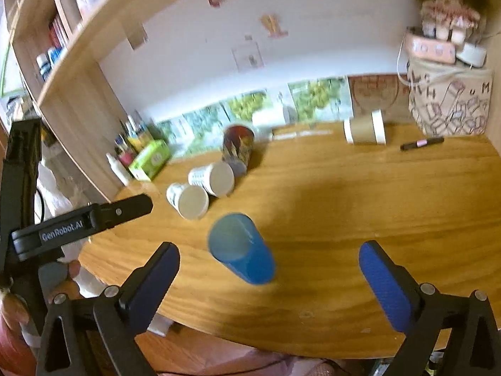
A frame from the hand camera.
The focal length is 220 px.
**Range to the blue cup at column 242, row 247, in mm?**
233

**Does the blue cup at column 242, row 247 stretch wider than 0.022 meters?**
Yes

